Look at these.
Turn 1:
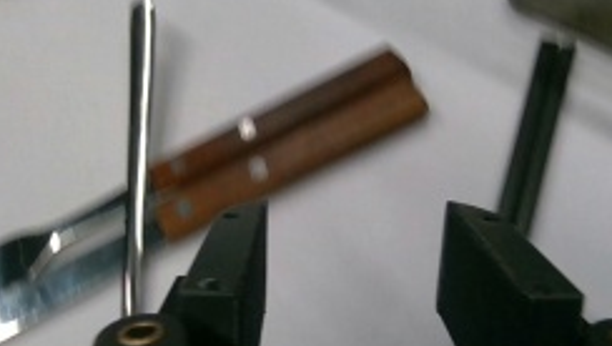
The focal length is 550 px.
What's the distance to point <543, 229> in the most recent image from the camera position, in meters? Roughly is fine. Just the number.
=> 0.16
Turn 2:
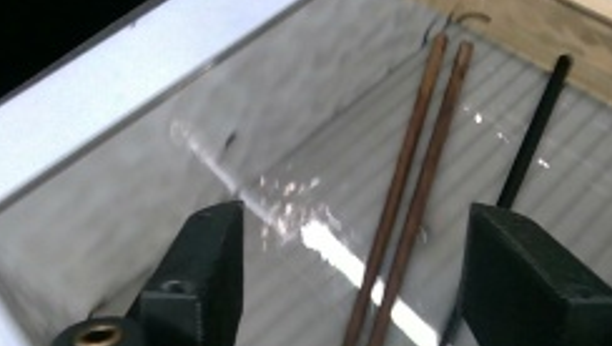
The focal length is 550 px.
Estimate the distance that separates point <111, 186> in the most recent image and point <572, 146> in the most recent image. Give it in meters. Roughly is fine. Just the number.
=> 0.20
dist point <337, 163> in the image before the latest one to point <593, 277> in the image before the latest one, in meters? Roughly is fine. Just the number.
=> 0.08
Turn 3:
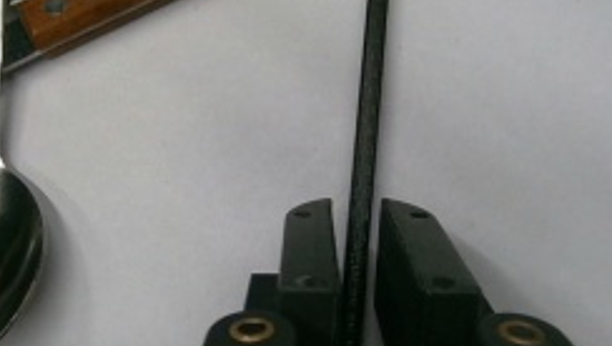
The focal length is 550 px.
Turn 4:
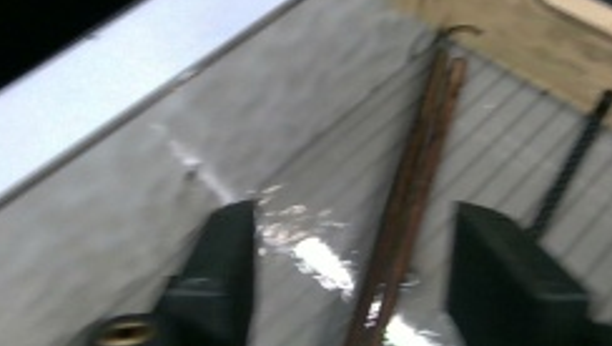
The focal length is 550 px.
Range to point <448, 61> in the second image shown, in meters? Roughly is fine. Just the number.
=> 0.28
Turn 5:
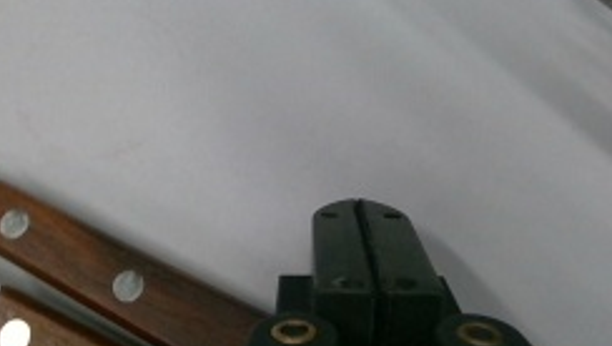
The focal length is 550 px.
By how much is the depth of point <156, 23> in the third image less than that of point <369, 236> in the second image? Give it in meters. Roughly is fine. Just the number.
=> 0.09
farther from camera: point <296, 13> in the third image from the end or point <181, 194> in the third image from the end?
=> point <296, 13> in the third image from the end
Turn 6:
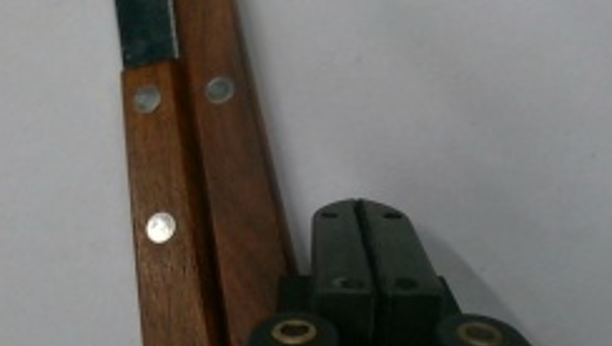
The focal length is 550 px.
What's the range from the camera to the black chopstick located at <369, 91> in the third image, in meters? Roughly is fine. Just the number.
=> 0.13
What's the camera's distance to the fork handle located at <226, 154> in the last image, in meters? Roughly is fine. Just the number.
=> 0.11
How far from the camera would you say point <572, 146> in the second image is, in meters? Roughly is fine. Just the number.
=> 0.25
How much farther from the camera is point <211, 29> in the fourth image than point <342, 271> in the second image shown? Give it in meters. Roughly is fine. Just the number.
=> 0.07
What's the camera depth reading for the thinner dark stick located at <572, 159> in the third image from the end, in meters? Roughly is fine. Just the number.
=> 0.22
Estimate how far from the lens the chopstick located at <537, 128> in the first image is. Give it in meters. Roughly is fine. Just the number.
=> 0.18
